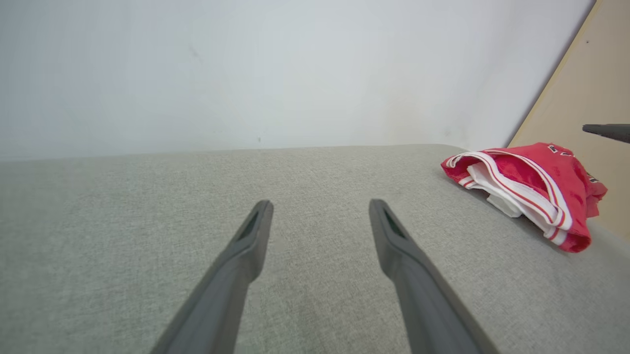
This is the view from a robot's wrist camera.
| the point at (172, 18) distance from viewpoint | 397 millimetres. |
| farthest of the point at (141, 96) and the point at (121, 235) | The point at (141, 96). |
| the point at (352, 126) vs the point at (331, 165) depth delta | 406 millimetres. |
